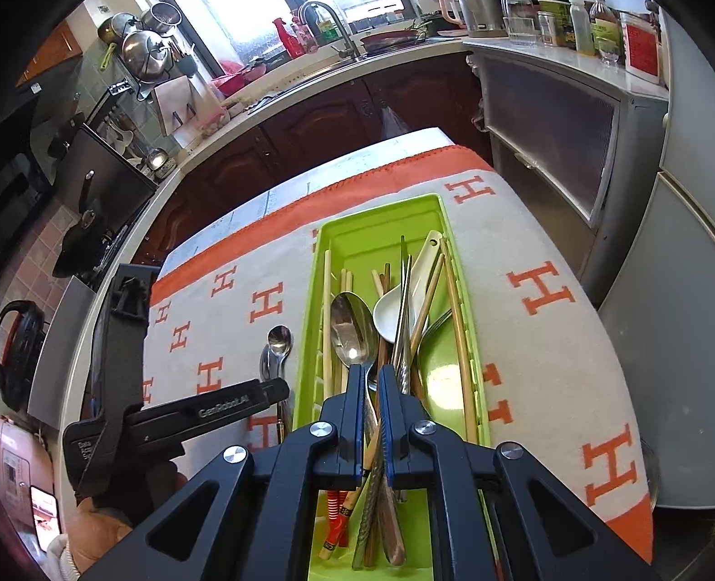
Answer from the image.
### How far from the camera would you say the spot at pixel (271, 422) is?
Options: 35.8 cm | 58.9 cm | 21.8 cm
21.8 cm

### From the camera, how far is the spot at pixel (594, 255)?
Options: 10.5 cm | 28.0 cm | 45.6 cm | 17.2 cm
45.6 cm

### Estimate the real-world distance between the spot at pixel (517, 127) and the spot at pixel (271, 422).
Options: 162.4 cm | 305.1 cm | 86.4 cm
86.4 cm

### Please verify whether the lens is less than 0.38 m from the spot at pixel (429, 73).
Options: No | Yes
No

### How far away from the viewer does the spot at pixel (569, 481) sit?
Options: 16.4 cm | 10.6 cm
10.6 cm

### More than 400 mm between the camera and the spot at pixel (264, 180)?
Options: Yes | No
Yes

